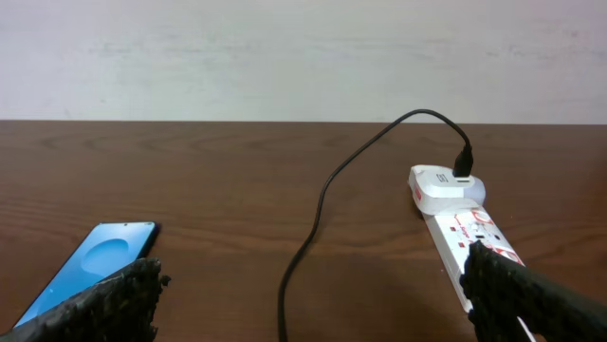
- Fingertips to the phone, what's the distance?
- Distance from the fingertips to the phone: 30.8 cm.
